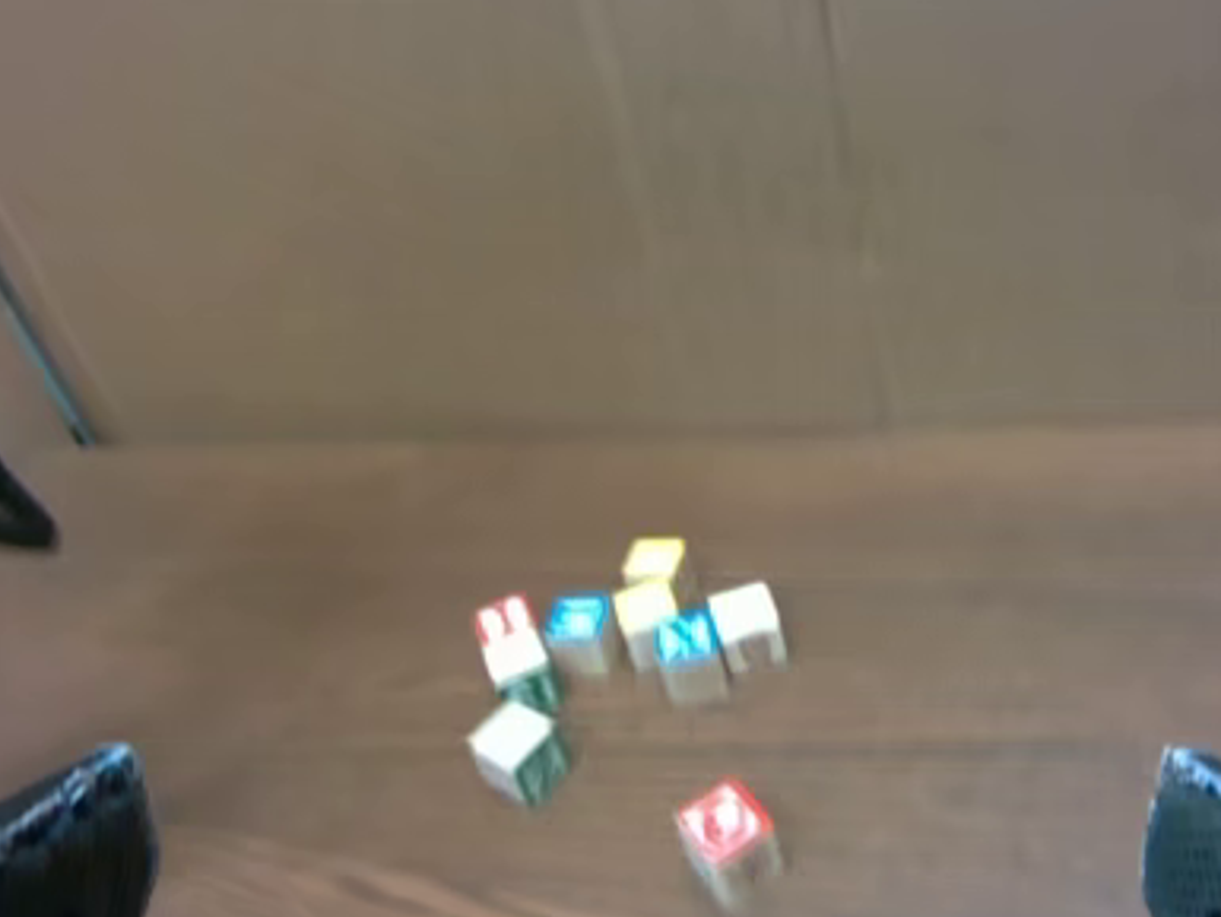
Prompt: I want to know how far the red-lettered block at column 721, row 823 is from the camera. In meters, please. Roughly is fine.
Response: 0.41 m

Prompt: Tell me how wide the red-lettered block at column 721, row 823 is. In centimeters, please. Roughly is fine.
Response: 4 cm

